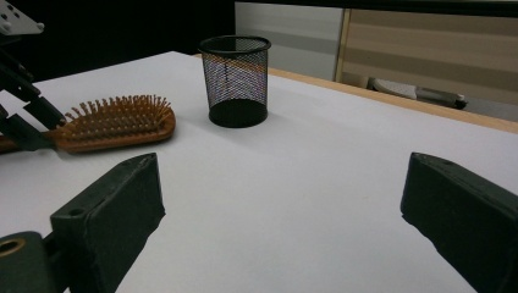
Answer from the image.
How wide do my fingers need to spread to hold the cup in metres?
~0.075 metres.
